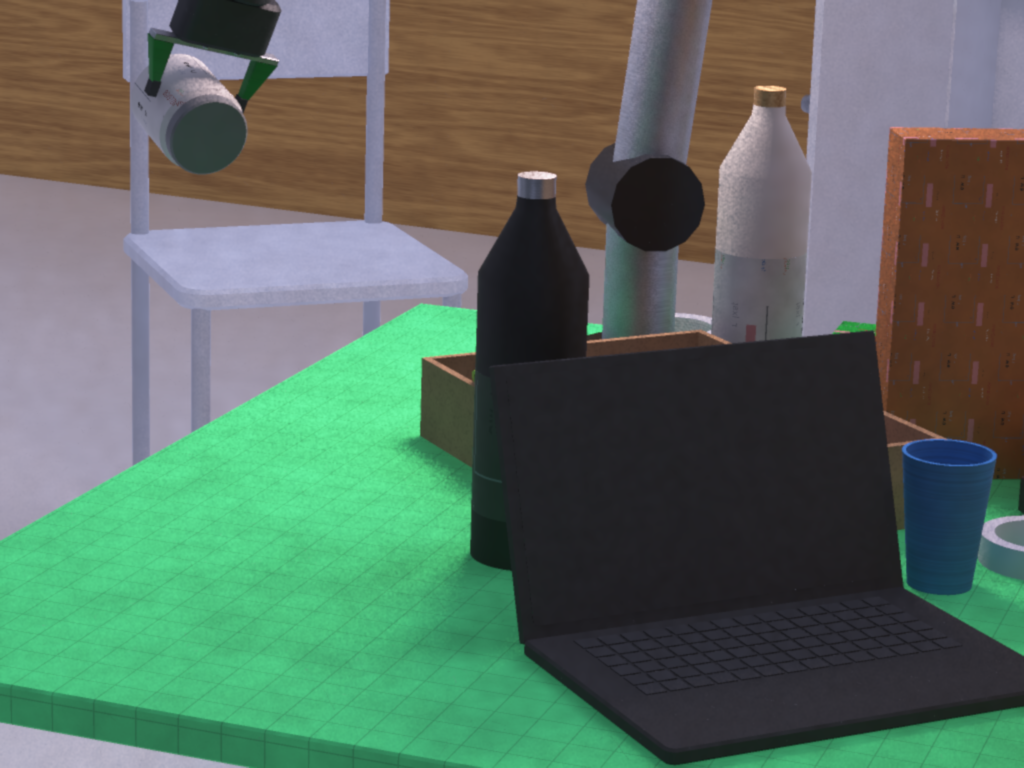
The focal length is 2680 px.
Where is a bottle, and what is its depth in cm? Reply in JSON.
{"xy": [762, 228], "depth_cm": 253.8}
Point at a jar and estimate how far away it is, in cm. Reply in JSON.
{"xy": [191, 116], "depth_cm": 248.4}
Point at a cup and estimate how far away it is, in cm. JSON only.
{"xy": [944, 512], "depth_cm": 208.1}
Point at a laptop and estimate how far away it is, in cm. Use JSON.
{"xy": [726, 549], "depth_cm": 202.3}
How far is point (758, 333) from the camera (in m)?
2.565
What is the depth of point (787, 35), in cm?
598.0
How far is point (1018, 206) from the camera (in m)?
2.343
